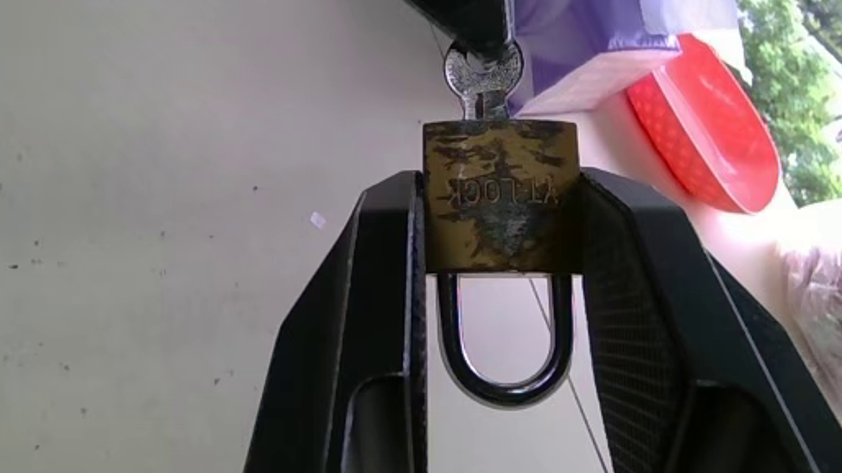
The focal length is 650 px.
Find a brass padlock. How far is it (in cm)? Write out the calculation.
Location: (498, 174)
Opposite edges: (501, 120), (501, 270)
Span in pixels = 270 - 120 = 150 px
Physical span: about 2.2 cm
Distance = focal length * physical span / span in pixels = 650 * 2.2 / 150 = 9.5 cm
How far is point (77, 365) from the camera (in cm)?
15.4
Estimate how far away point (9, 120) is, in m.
0.174
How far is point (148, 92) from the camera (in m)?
0.204
